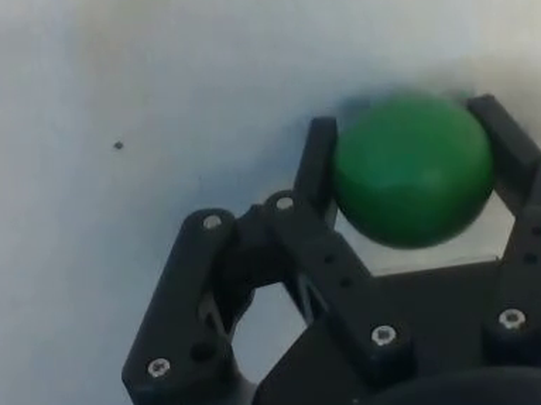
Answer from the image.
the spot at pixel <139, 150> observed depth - 0.275 meters
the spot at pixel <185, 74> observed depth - 0.257 meters
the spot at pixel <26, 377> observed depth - 0.347 meters
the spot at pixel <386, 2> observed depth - 0.239 meters
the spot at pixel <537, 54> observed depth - 0.246 meters
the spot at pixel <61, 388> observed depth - 0.350 meters
